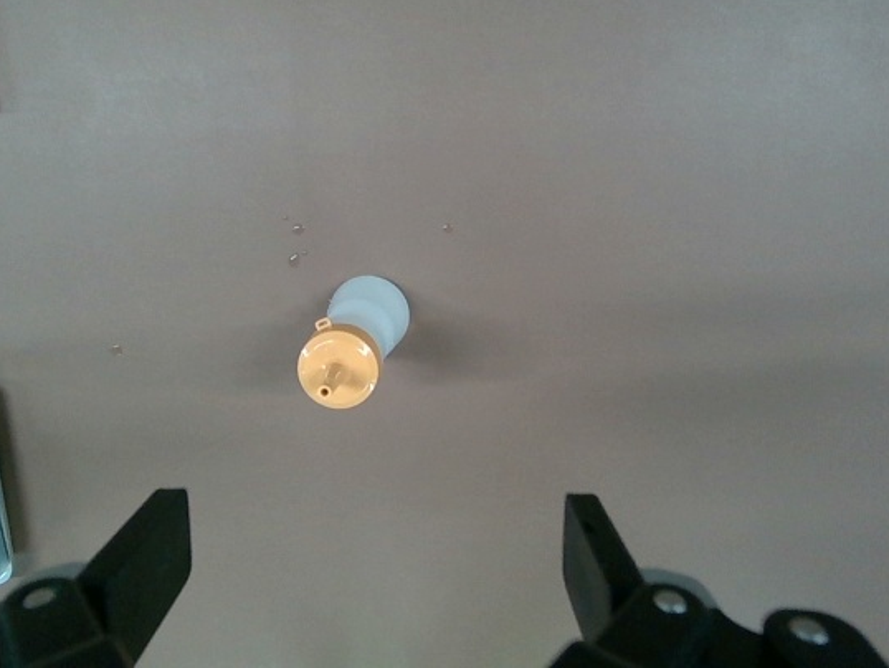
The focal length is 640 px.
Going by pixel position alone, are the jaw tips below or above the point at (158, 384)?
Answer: Below.
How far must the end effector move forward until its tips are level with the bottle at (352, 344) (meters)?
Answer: 0.249 meters.
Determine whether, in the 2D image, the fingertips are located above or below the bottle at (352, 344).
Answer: Below.
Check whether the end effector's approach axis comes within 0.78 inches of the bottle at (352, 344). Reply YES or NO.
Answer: NO.
